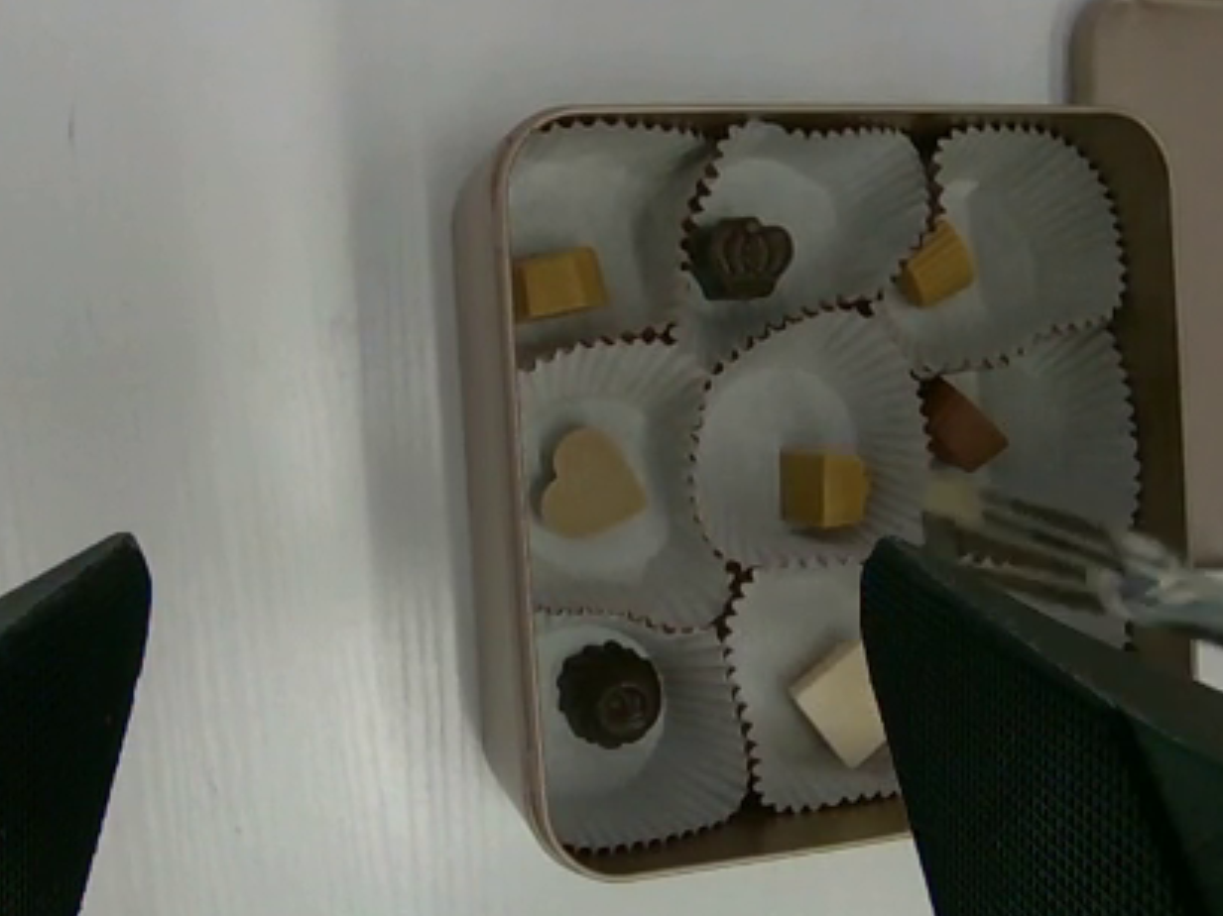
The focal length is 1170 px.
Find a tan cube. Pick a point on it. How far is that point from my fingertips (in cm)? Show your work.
Where the fingertips would meet: at (503, 575), depth ~ 14.9 cm
Tan cube: at (819, 486), depth ~ 31.8 cm
Forward = object depth - fingertip depth = 31.8 - 14.9 = 16.9 cm
Right of the fingertips ~ 8.2 cm
Down from the fingertips ~ -0.3 cm
Distance = sqrt(forward**2 + right**2 + down**2) = sqrt(16.9**2 + 8.2**2 + (-0.3)**2) = 18.8 cm
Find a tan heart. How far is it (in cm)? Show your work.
Location: (590, 498)
Edge pixels: (556, 444), (607, 528)
Apparent span = sqrt((607 - 556)**2 + (528 - 444)**2) = 98 px
Real span ~ 2.6 cm
Depth = focal length * real span / apparent span = 1170 * 2.6 / 98 = 31.0 cm
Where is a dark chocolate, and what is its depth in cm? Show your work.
Location: (608, 679)
Edge pixels: (587, 647), (633, 740)
Apparent span = sqrt((633 - 587)**2 + (740 - 647)**2) = 104 px
Real span ~ 2.8 cm
Depth = focal length * real span / apparent span = 1170 * 2.8 / 104 = 31.5 cm
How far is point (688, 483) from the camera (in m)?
0.30
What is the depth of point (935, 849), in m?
0.13
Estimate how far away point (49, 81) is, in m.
0.29
